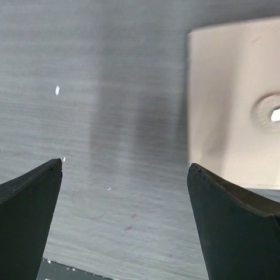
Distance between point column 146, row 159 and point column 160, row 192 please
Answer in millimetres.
31 millimeters
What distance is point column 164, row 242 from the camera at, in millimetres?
206 millimeters
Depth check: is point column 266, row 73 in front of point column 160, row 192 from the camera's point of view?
yes
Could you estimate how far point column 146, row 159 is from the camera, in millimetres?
186 millimeters
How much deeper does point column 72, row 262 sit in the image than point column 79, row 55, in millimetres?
69 millimeters
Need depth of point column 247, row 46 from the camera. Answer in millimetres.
146 millimeters
